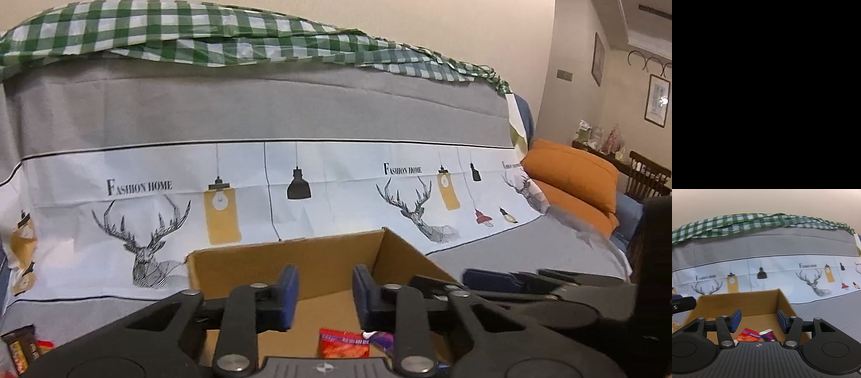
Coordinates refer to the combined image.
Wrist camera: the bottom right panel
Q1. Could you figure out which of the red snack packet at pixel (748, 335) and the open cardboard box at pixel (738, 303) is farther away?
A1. Farther: the open cardboard box

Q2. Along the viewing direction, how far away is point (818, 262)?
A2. It's roughly 65.2 centimeters from the lens.

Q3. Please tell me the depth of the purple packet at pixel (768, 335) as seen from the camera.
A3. 30.0 centimeters.

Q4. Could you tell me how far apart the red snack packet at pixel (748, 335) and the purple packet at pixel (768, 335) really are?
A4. The distance is about 6.1 centimeters.

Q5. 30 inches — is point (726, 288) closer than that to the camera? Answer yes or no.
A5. Yes

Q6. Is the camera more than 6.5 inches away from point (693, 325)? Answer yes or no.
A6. No

